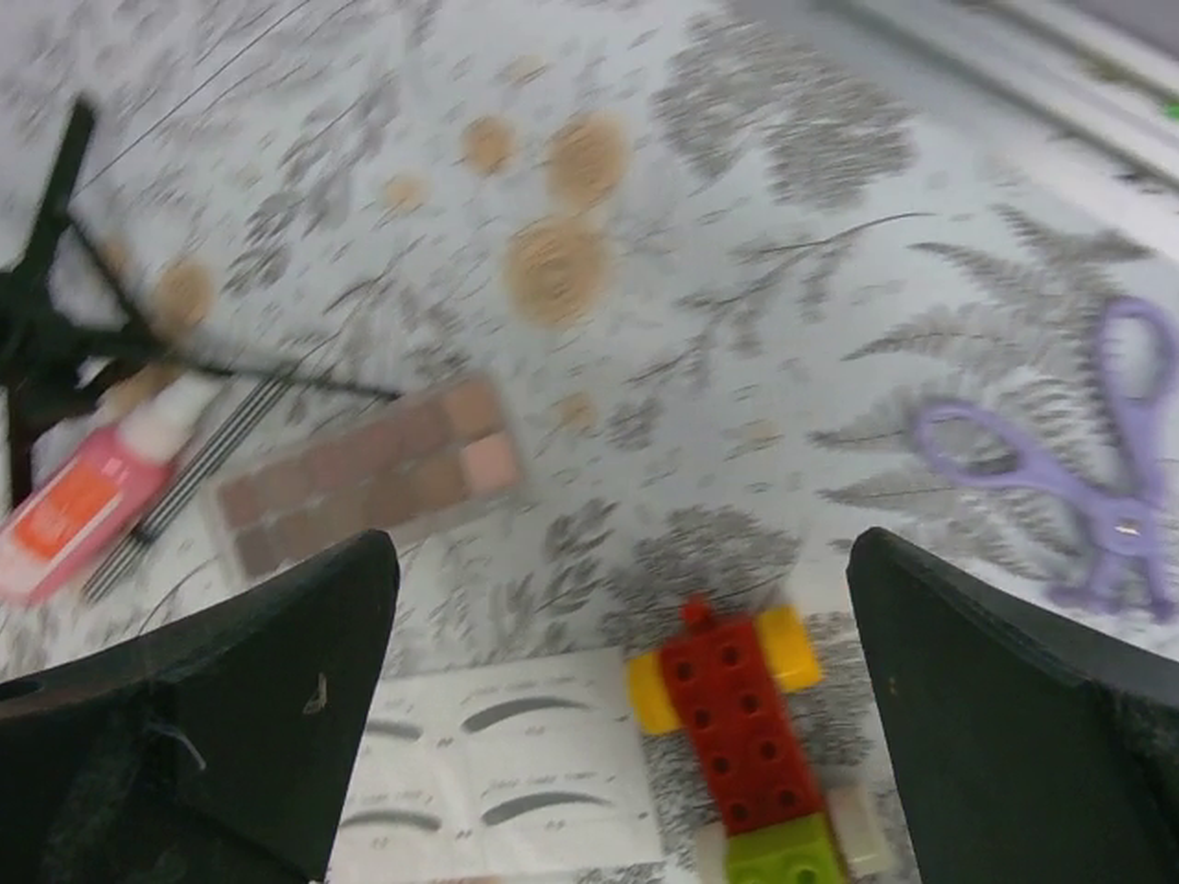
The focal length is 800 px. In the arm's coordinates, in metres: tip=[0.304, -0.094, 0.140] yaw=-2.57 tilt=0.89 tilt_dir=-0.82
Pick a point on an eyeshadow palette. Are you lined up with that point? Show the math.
Eyeshadow palette: pixel (398, 474)
Going straight down, the gripper lands at: (710, 502)
Error right in the picture ≈ -0.117 m
Error up in the picture ≈ 0.010 m
Picture right, in the arm's axes = (cos(yaw), sin(yaw)) = (cos(-2.57), sin(-2.57)) = (-0.841, -0.541)
Picture up, in the arm's axes = (-sin(yaw), cos(yaw)) = (0.541, -0.841)
Move = error right · picture right + error up · picture up = -0.117 · (-0.841, -0.541) + 0.010 · (0.541, -0.841) = (0.104, 0.055) m
New position = tip + move = (0.304, -0.094) + (0.104, 0.055) = (0.408, -0.039) m
Length of the move = √(0.104² + 0.055²) = 0.118 m
Lined up (within 0.02 m)? 0.118 ≥ 0.02, so no
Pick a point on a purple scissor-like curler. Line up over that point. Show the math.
Purple scissor-like curler: pixel (1120, 516)
Going straight down, the gripper lands at: (710, 502)
Error right in the picture ≈ 0.132 m
Error up in the picture ≈ -0.004 m
Picture right, in the arm's axes = (cos(yaw), sin(yaw)) = (cos(-2.57), sin(-2.57)) = (-0.841, -0.541)
Picture up, in the arm's axes = (-sin(yaw), cos(yaw)) = (0.541, -0.841)
Move = error right · picture right + error up · picture up = 0.132 · (-0.841, -0.541) + (-0.004) · (0.541, -0.841) = (-0.113, -0.068) m
New position = tip + move = (0.304, -0.094) + (-0.113, -0.068) = (0.191, -0.162) m
Length of the move = √((-0.113)² + (-0.068)²) = 0.132 m
Lined up before moving (within 0.02 m)? 0.132 ≥ 0.02, so no
